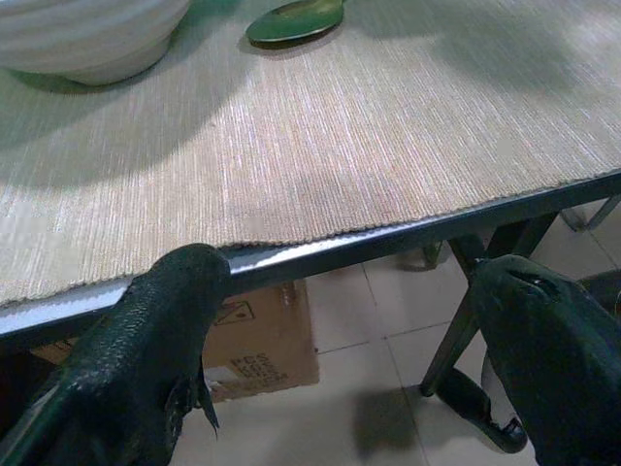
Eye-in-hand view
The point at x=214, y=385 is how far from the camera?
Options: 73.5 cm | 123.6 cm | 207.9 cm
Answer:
73.5 cm
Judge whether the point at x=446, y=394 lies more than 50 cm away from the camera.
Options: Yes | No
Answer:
Yes
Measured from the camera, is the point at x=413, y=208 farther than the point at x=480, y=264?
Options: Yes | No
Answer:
Yes
